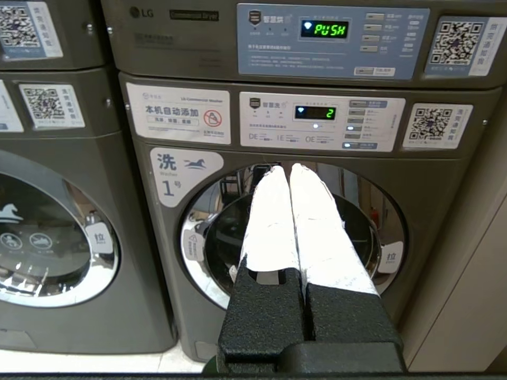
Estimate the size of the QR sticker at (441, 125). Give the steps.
Physical size ≈ 10.5 cm
Edge pixels: (408, 124), (464, 127)
Size in the image = √((464 - 408)² + (127 - 124)²) = 56 px
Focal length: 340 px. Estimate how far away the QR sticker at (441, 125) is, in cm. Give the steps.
Distance = focal length × physical size / size in the image = 340 × 10.5 / 56 = 63.8 cm
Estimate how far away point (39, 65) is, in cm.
60.4
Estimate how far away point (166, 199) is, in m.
0.757
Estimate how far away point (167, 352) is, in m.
1.218
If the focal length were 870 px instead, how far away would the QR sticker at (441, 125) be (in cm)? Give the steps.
Distance = focal length × physical size / size in the image = 870 × 10.5 / 56 = 163.1 cm
